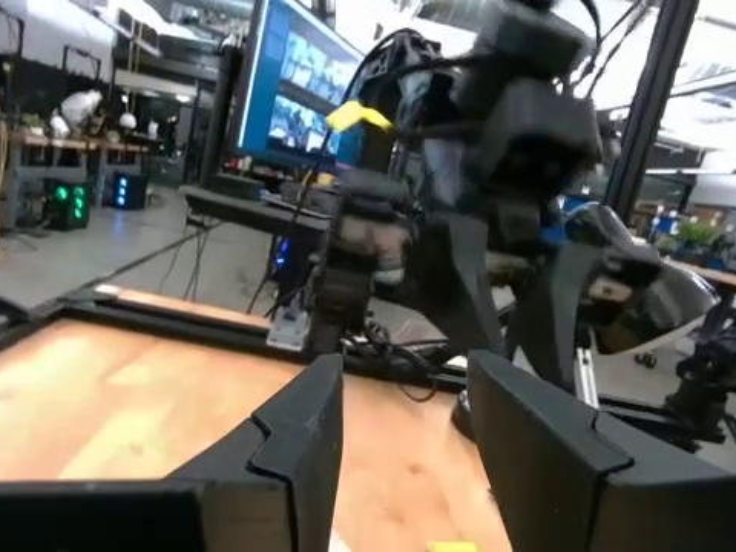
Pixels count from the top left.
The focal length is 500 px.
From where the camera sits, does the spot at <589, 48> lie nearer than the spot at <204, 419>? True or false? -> true
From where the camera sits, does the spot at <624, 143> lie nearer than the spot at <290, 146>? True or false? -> true
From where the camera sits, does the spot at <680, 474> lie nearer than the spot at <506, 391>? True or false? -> true
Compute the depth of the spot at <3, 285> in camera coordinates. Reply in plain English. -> It's roughly 112.3 inches from the lens.
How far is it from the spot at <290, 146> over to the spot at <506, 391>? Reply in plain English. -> Roughly 55.1 inches.
